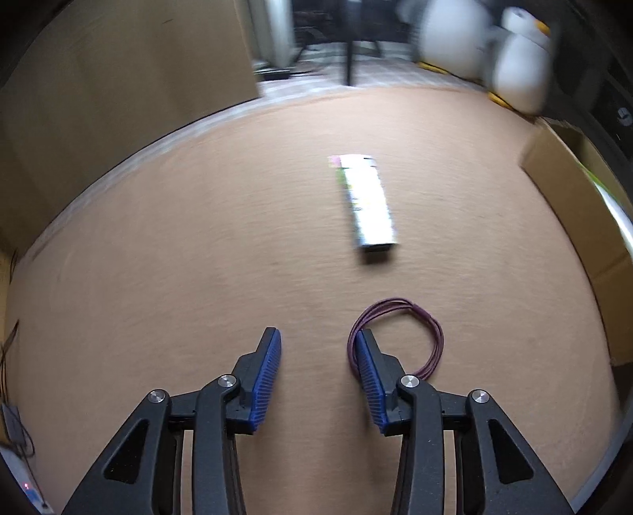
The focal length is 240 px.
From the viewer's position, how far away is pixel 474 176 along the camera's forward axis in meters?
0.171

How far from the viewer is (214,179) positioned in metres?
0.182

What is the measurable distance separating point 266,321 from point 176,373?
6.7 cm

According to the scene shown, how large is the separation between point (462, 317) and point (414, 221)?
70mm

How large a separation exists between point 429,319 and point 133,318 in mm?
195

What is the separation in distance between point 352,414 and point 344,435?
0.040ft

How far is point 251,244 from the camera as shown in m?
0.153

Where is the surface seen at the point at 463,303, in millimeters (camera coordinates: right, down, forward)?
(88, 20, 129)

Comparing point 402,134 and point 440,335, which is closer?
point 440,335

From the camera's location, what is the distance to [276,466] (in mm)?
98

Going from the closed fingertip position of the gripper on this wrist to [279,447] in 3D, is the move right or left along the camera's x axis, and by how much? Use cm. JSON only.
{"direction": "left", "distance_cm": 2.0}

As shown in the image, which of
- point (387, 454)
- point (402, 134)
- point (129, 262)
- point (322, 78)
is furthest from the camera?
point (322, 78)

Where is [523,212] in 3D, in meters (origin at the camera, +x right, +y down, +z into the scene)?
(0.183, -0.051, 0.155)

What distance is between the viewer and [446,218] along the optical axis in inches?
6.07

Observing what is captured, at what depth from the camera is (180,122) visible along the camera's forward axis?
0.230 meters

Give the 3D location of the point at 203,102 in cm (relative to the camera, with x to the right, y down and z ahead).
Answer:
(-14.1, -20.6, 22.3)

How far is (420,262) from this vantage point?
141mm

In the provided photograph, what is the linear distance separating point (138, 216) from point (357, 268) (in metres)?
0.195

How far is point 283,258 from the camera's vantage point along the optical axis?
147 mm

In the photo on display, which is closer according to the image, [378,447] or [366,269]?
[378,447]

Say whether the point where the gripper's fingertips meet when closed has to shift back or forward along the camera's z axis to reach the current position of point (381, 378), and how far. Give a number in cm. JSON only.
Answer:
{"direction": "back", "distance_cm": 5.0}

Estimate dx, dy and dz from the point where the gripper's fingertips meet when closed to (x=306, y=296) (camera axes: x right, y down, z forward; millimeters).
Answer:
(-6, -20, 6)

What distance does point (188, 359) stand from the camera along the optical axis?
0.124 m

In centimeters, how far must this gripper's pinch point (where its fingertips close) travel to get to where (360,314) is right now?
2.5

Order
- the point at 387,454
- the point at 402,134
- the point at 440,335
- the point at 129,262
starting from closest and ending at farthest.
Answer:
the point at 387,454, the point at 440,335, the point at 129,262, the point at 402,134

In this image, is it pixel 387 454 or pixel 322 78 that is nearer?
pixel 387 454

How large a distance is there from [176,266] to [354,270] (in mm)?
121
